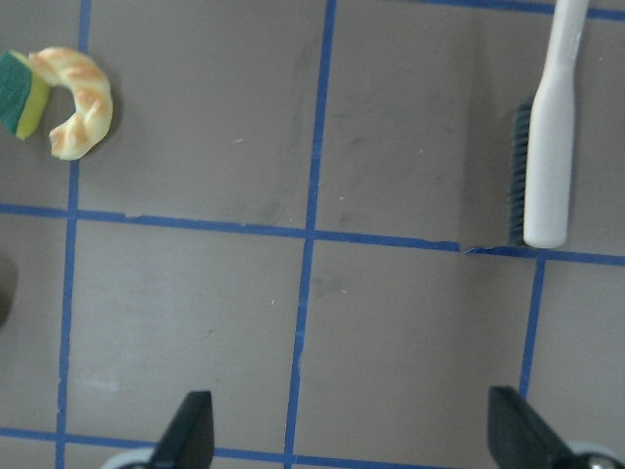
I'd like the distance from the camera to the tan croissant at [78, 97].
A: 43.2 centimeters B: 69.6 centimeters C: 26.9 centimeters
A

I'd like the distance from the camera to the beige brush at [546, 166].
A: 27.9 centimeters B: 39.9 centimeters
B

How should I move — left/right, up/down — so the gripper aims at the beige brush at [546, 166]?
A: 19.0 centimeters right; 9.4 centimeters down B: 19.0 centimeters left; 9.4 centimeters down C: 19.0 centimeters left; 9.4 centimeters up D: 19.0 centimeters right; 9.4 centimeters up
D

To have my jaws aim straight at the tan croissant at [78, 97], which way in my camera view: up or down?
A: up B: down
A

